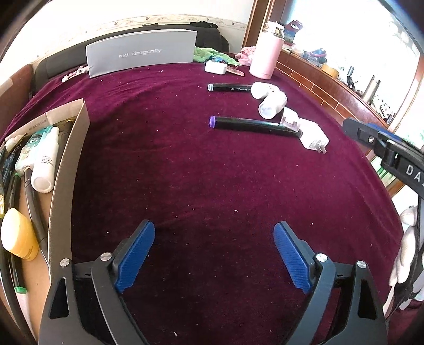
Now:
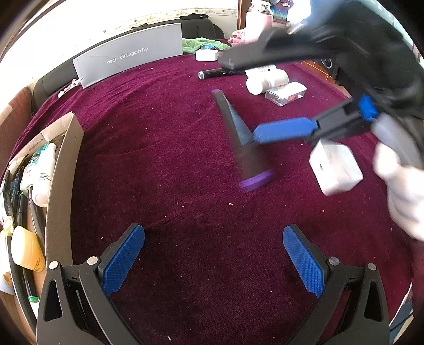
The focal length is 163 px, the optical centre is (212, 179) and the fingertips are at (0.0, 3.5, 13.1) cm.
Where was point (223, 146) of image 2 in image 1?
[231, 159]
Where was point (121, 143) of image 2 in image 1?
[131, 141]
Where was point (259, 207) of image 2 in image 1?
[260, 216]
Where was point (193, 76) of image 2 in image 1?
[202, 87]
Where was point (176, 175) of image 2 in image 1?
[188, 179]
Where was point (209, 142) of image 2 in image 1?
[218, 153]
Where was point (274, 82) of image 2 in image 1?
[277, 105]
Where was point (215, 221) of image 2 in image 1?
[222, 224]
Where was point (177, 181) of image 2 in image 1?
[188, 185]
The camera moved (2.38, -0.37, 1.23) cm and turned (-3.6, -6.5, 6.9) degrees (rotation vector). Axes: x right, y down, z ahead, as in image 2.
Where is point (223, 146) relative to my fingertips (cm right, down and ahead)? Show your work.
Same point in image 1: (231, 159)
Lens distortion: small
Without the rotation = (231, 159) rotated by (3.6, 6.5, -6.9) degrees = (247, 145)
Disparity in x = 247 − 223 = 24 px
Pixels from centre = 247 − 212 = 35 px
Depth = (focal length × move right − pixels from centre × move ahead) ÷ disparity = (163 × 2.38 − 35 × 1.23) ÷ 24 = (387.94 − 43.05) ÷ 24 = 344.89 ÷ 24 = 14.4 cm
Right of the camera = (x − centre x) × depth ÷ focal length = (223 − 212) × 14.4 ÷ 163 = 1.0 cm
Down from the camera = (y − centre y) × depth ÷ focal length = (146 − 179) × 14.4 ÷ 163 = -2.9 cm
From the fingertips = (right, down, depth) − fingertips = (1.0, -2.9, 14.4) − (0.0, 3.5, 13.1) = (1.0, -6.4, 1.3) cm
Between the fingers? no
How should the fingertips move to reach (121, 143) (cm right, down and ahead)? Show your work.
Same point in image 1: (131, 141)
Lens distortion: too large to triangulate
Estimated depth ≈ 15.4 cm
Right of the camera ≈ -9.9 cm
Down from the camera ≈ -3.9 cm
From the fingertips = (right, down, depth) − fingertips = (-9.9, -3.9, 15.4) − (0.0, 3.5, 13.1) = (-9.9, -7.4, 2.3) cm
Between the fingers? no
